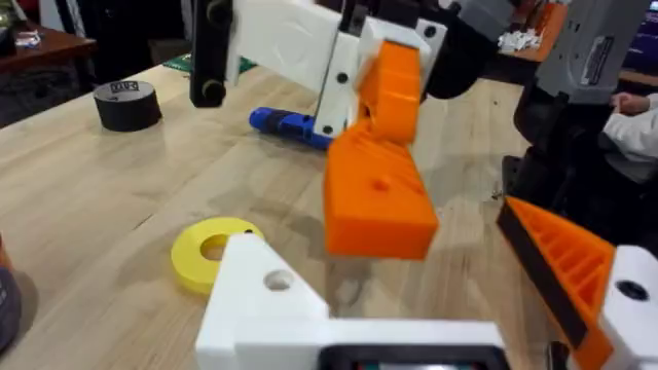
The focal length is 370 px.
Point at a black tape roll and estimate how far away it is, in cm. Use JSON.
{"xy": [126, 103], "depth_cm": 54.0}
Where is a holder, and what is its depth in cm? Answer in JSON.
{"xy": [262, 309], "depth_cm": 12.0}
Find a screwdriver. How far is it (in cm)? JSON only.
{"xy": [283, 122], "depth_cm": 55.7}
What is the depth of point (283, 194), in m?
0.47
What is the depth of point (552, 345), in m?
0.32
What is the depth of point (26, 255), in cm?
35.8
